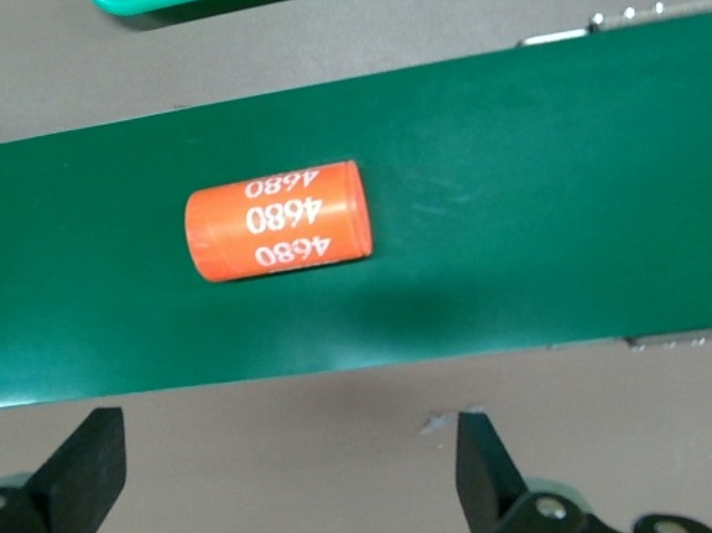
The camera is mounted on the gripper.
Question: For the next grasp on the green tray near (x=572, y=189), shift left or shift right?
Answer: My answer: right.

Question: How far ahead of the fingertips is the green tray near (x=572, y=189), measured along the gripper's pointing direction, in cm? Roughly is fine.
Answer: 12 cm in the pointing direction.

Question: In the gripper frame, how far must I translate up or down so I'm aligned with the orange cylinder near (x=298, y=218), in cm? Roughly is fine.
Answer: Move 5 cm up.

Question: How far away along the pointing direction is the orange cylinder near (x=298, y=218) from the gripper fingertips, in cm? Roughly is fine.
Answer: 10 cm.

